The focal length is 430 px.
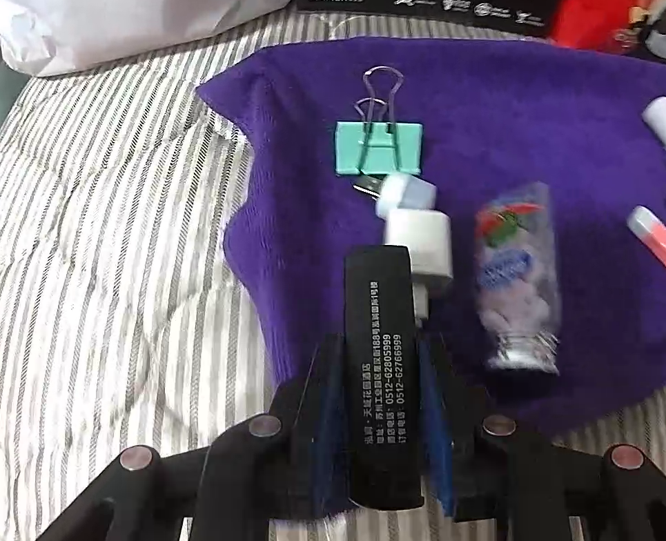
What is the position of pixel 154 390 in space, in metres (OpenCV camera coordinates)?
(-0.077, 0.052, 0.165)

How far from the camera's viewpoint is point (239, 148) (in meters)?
0.224

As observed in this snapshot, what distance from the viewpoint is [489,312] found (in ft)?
0.521

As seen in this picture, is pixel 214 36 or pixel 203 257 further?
pixel 214 36

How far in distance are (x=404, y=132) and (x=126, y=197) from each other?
5.90 inches

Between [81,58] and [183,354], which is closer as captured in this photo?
[183,354]

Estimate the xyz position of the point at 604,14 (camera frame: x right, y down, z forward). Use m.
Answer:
(0.211, -0.201, 0.237)

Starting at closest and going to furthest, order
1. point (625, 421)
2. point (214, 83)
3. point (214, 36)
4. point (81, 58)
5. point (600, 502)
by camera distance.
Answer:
point (600, 502) → point (625, 421) → point (214, 83) → point (81, 58) → point (214, 36)

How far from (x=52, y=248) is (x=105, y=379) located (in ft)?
0.270

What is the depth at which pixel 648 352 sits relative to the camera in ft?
0.542

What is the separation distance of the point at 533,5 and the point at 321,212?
25.0cm

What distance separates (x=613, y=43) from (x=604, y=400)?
287mm

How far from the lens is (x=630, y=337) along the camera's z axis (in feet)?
0.556

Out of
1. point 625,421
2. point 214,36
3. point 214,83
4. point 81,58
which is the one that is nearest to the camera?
point 625,421

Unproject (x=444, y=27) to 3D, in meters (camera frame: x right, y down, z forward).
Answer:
(0.084, -0.189, 0.283)

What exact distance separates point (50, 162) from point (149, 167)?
0.078 meters

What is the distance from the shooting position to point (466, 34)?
281mm

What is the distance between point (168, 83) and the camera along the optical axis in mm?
247

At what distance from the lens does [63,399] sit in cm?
16.0

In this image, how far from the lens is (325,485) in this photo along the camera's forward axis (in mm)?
78

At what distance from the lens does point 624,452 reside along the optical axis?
0.207 ft

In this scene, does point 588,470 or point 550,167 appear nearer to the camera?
point 588,470

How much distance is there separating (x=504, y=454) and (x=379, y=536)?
0.100m
